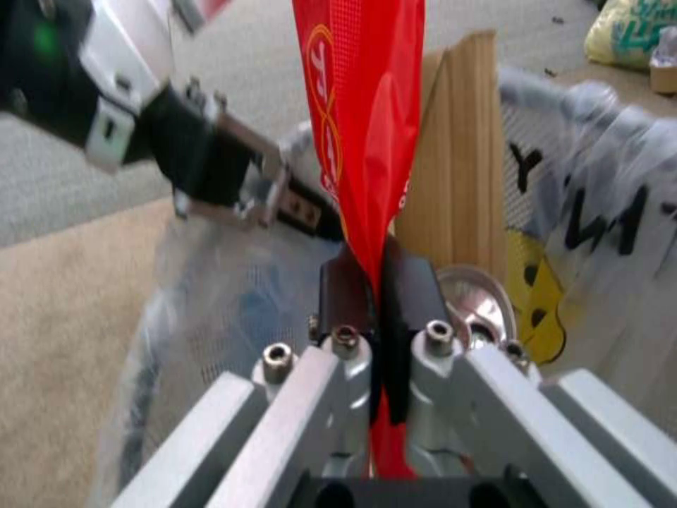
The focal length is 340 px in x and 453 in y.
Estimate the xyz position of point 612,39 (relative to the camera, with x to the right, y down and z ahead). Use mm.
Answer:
(909, -531, 1132)

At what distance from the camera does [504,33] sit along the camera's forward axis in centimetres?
145.1

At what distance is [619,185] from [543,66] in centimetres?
131.4

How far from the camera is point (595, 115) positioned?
15.0 centimetres

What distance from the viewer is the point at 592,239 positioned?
6.47 inches

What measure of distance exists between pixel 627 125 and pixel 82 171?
1.13 m

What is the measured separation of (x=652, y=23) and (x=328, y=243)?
1.38 meters

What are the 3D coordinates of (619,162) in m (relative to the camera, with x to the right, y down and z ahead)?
(0.121, -0.029, 0.146)

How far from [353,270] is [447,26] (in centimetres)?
168.2

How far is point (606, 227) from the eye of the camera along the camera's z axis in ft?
0.52

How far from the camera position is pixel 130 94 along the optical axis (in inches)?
5.56

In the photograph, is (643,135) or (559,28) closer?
(643,135)

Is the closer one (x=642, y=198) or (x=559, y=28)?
(x=642, y=198)

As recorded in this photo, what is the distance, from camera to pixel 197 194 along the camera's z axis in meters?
0.15

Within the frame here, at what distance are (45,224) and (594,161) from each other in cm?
103.8

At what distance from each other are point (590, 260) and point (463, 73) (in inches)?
3.71

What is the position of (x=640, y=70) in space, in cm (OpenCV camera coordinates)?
(99.2, -45.0, 112.1)

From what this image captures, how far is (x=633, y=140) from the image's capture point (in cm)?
14.1

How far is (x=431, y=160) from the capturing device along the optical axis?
16.7cm

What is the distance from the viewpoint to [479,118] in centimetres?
15.7
